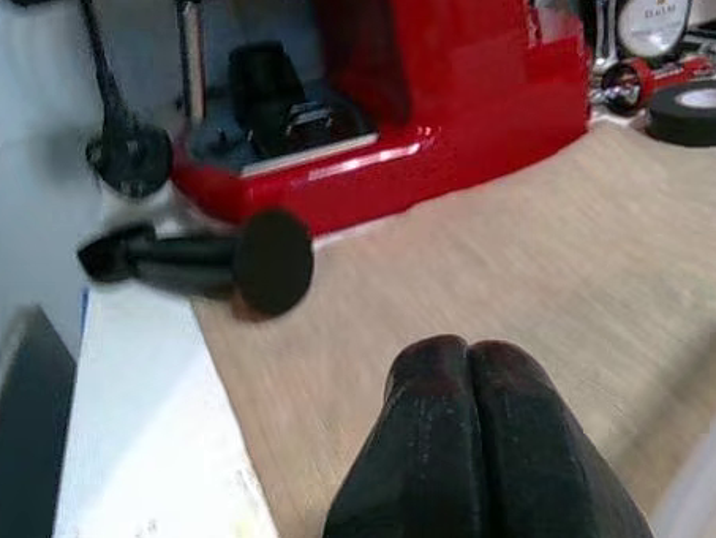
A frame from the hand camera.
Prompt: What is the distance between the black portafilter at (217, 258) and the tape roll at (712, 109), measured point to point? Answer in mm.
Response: 298 millimeters

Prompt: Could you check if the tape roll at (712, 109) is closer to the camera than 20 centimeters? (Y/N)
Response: N

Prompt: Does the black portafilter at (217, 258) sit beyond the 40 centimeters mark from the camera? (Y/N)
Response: N

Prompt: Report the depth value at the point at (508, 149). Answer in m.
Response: 0.375 meters

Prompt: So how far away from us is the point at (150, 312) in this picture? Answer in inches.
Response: 13.1 inches

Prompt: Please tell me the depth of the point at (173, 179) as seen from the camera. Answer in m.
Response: 0.404 meters

